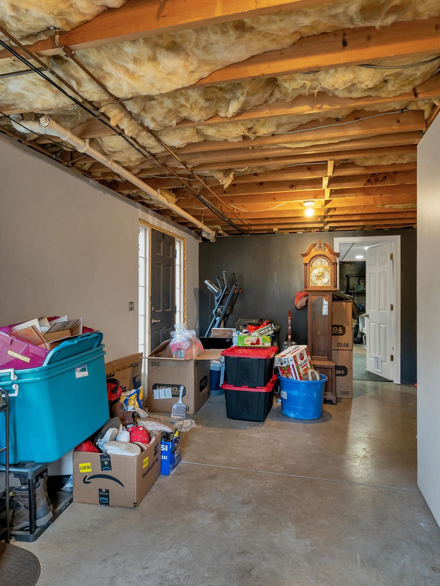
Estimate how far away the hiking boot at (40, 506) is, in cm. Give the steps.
Opposite edges: (37, 477), (37, 527)
Actual size ≈ 26.7 cm
Apparent size = 527 − 477 = 50 px
Focal length ≈ 360 px
Depth = focal length × actual size ÷ apparent size = 360 × 26.7 ÷ 50 = 192.2 cm
